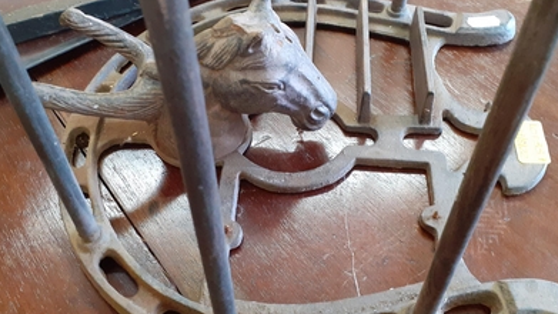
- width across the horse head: 5.7 cm.
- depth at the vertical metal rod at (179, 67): 35.5 cm.
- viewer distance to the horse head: 51.8 cm.
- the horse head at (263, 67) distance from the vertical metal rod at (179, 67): 16.7 cm.
